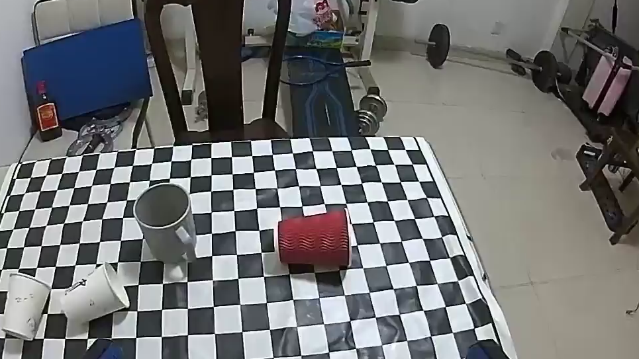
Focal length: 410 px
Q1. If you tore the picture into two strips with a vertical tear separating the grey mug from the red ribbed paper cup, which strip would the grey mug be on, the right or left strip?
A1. Left

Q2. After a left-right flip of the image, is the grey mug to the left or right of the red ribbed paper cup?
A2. Right

